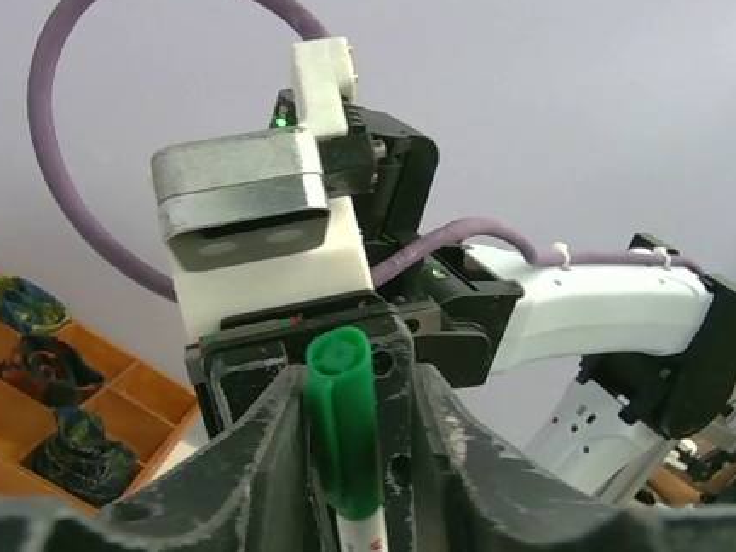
Question: please estimate depth for point [677, 312]
Answer: 0.423 m

Question: How far does the camera sit from point [295, 235]?
Answer: 0.184 m

Question: What's the depth of point [161, 430] in this frame?
Answer: 0.674 m

Question: Guess how far point [571, 205] is from the lens.
Answer: 0.754 m

Question: depth from camera for point [348, 295]
Answer: 0.210 m

Question: Please compute the straight-line distance between point [677, 312] and point [166, 11].
Answer: 0.590 m

Question: How far does point [733, 82] lie from the point of view of this shot?
Answer: 0.723 m

Question: Depth to point [166, 11], please.
Answer: 0.711 m

